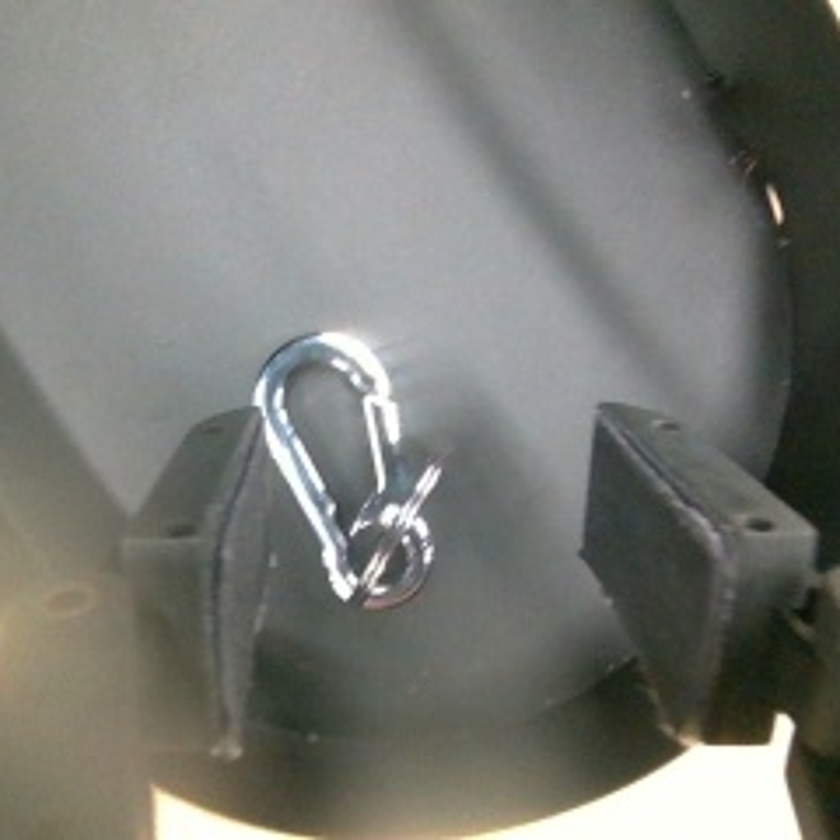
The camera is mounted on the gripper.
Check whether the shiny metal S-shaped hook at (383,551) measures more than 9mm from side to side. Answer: Yep.
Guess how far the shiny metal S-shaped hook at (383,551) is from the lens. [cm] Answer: 14.0
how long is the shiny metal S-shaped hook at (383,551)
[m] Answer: 0.050
